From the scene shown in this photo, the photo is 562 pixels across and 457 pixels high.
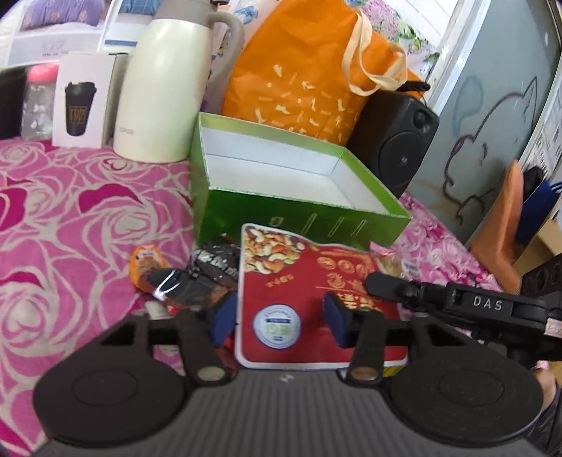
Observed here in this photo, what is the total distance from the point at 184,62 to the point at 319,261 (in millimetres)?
304

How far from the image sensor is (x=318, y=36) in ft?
1.085

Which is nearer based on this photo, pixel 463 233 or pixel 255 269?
pixel 255 269

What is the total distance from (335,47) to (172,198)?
0.360 metres

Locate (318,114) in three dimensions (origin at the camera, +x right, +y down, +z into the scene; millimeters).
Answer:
(53, -217, 442)

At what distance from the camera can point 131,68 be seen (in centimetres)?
25.2

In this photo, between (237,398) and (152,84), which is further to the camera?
(152,84)

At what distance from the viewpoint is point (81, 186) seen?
0.220 meters

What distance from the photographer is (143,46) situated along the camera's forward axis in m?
0.240

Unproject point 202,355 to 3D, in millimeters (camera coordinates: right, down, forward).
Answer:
(-25, 35, 66)

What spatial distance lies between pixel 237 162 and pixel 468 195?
3.280ft

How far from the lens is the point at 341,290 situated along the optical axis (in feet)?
0.584

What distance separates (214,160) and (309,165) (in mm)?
179

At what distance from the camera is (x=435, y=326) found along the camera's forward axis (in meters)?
0.081

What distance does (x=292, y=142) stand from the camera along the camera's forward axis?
1.409 ft

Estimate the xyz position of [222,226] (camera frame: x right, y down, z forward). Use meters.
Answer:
(-0.062, -0.006, 0.237)

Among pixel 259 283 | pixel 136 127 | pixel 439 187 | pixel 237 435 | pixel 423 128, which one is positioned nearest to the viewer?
pixel 237 435

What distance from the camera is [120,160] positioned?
29.4 cm

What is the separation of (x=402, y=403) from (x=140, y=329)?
0.266 ft

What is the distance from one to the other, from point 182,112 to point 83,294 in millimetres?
270

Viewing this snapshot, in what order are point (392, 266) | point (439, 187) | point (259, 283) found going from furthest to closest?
point (439, 187)
point (392, 266)
point (259, 283)

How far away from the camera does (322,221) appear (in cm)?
27.6

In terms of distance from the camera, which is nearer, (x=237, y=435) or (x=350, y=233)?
(x=237, y=435)
